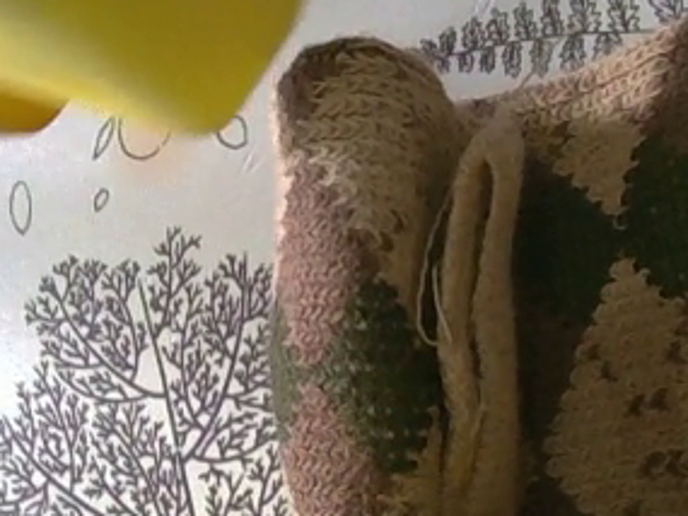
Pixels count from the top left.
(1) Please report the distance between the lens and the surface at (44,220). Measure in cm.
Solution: 13.8 cm
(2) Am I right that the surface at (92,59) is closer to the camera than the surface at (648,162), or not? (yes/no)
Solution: Yes
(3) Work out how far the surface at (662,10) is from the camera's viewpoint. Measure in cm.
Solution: 11.1 cm
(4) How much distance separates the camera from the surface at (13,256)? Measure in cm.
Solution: 13.8 cm
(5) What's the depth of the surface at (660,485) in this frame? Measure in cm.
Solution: 9.2 cm
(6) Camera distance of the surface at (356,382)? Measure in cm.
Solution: 8.4 cm
